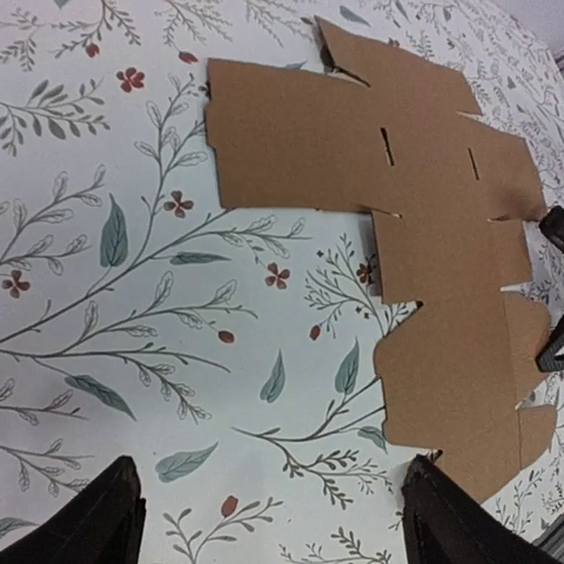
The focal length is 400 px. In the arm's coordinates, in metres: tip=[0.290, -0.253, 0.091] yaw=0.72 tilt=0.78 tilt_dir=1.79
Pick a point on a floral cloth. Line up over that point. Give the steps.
Floral cloth: at (93, 314)
Spot straight below the gripper: (187, 430)
Error right in the picture ≈ -0.044 m
Error up in the picture ≈ 0.051 m
Picture right, in the arm's axes = (cos(yaw), sin(yaw)) = (cos(0.72), sin(0.72)) = (0.752, 0.659)
Picture up, in the arm's axes = (-sin(yaw), cos(yaw)) = (-0.659, 0.752)
Move = error right × picture right + error up × picture up = -0.044 × (0.752, 0.659) + 0.051 × (-0.659, 0.752) = (-0.067, 0.009) m
Goal = tip + move = (0.290, -0.253) + (-0.067, 0.009) = (0.223, -0.244) m
Length of the move = √((-0.067)² + 0.009²) = 0.068 m
Lined up before the move (within 0.02 m)? 0.068 ≥ 0.02, so no
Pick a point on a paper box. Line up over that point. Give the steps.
Paper box: at (375, 140)
Spot straight below the gripper: (187, 430)
Error right in the picture ≈ 0.120 m
Error up in the picture ≈ 0.181 m
Picture right, in the arm's axes = (cos(yaw), sin(yaw)) = (cos(0.72), sin(0.72)) = (0.752, 0.659)
Picture up, in the arm's axes = (-sin(yaw), cos(yaw)) = (-0.659, 0.752)
Move = error right × picture right + error up × picture up = 0.120 × (0.752, 0.659) + 0.181 × (-0.659, 0.752) = (-0.029, 0.215) m
Goal = tip + move = (0.290, -0.253) + (-0.029, 0.215) = (0.261, -0.038) m
Length of the move = √((-0.029)² + 0.215²) = 0.217 m
Lined up before the move (within 0.02 m)? 0.217 ≥ 0.02, so no
